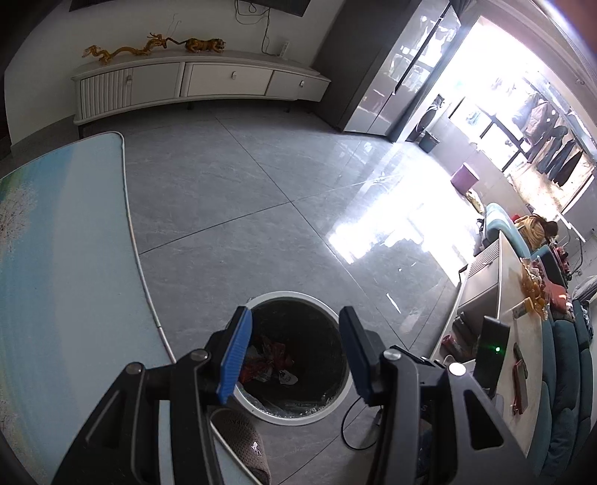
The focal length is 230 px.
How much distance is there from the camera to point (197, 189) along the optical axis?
825 mm

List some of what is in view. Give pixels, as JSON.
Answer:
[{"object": "tabletop", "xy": [67, 261]}]

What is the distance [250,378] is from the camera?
0.439 meters

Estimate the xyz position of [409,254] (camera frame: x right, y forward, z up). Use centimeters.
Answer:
(60.9, 111.9, -1.9)

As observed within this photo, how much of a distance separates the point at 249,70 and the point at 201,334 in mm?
1437

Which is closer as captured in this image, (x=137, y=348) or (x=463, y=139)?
(x=137, y=348)

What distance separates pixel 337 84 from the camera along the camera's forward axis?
1.498 metres

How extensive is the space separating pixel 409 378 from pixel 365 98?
1.942 m

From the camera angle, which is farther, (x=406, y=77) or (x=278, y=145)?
(x=406, y=77)

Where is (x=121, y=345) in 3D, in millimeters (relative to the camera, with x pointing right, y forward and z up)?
(-129, 123, -70)

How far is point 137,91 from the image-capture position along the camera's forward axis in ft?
2.466

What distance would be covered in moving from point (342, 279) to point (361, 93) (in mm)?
1476

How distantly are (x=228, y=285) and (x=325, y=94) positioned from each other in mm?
1780

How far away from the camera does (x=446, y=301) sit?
3.429 ft

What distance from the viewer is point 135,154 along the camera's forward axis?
80.0 cm

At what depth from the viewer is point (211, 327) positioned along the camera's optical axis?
1.888ft

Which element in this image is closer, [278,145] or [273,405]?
[273,405]

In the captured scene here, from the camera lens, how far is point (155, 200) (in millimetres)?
723
